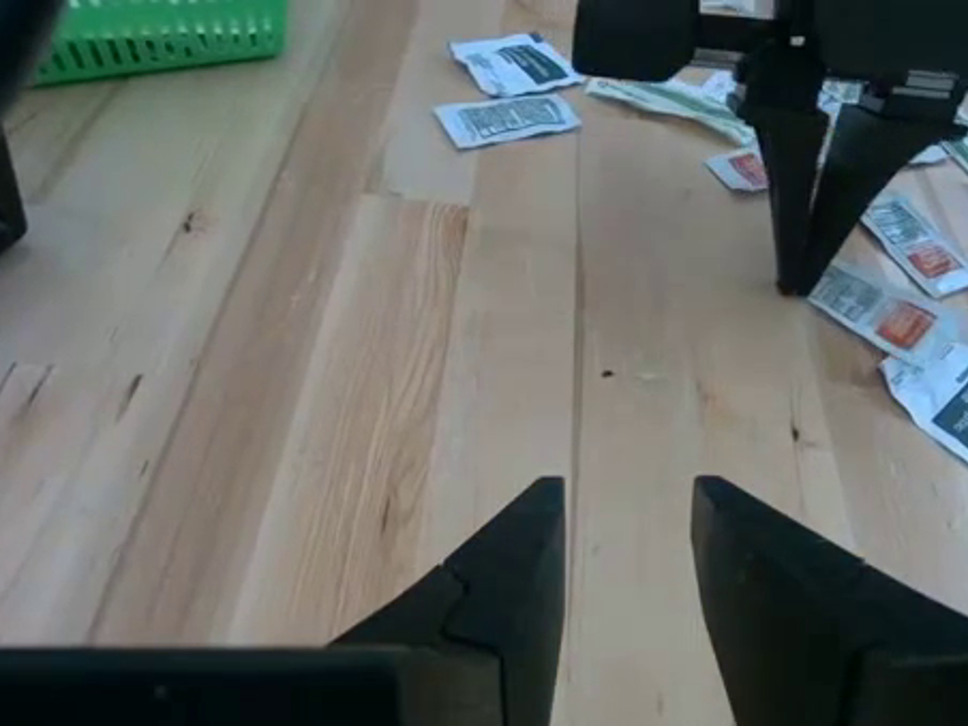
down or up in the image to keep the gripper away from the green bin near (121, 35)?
Down.
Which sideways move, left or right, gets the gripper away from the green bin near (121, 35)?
Right.
